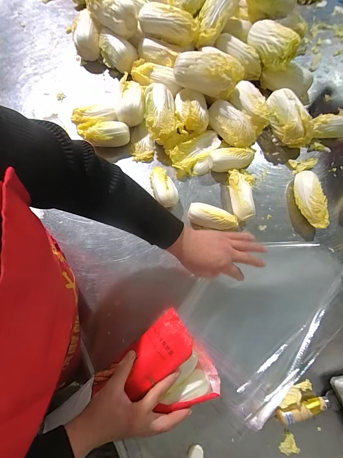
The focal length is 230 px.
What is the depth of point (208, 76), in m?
0.49
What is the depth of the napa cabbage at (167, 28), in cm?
58.5
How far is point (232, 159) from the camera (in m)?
0.52
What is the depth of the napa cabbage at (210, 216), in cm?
49.7
